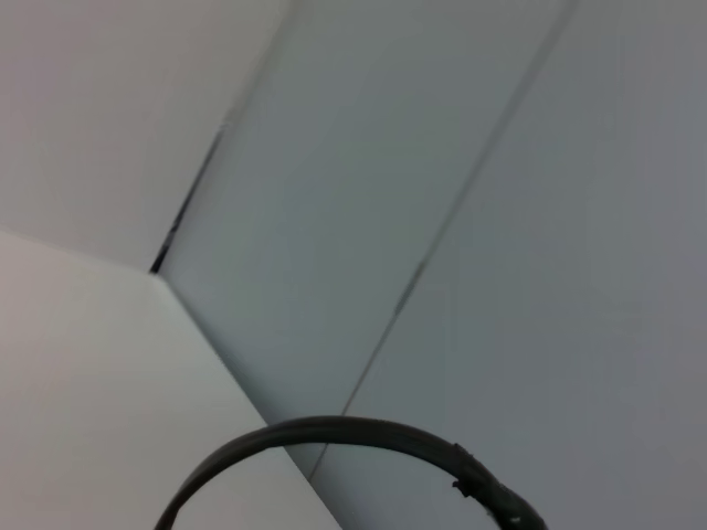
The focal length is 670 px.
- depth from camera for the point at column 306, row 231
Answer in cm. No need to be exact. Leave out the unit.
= 65
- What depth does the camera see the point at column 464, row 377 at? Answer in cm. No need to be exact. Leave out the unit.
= 47
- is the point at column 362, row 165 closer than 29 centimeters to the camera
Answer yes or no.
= No.
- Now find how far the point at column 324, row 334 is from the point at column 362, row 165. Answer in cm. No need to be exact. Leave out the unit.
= 16
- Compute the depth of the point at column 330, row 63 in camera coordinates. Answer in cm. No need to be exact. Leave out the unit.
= 69
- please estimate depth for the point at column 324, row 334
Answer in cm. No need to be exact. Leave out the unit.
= 59
